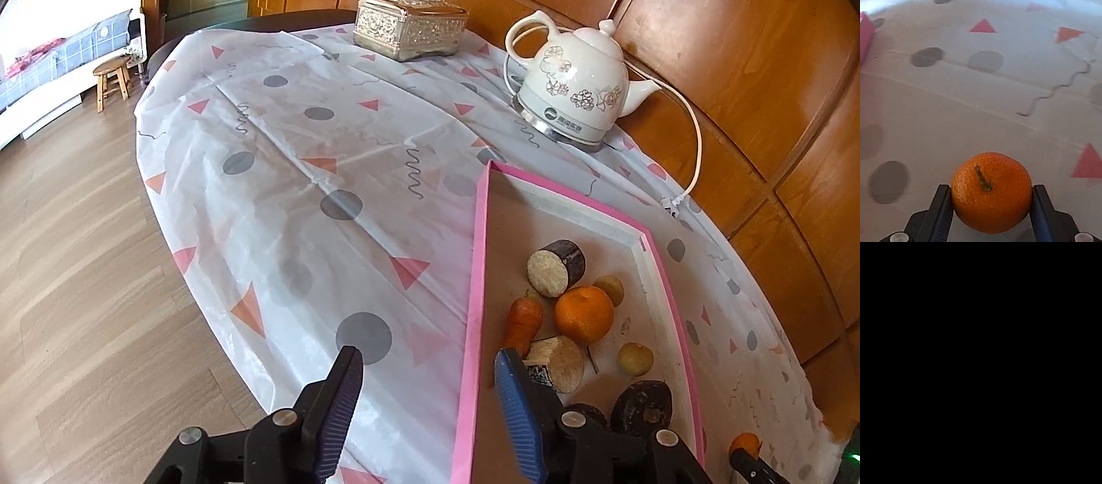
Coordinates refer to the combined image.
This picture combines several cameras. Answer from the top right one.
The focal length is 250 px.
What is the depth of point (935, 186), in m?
0.148
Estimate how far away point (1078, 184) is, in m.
0.139
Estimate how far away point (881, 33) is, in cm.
26.6
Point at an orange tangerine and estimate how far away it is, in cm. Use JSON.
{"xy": [991, 192], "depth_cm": 10.4}
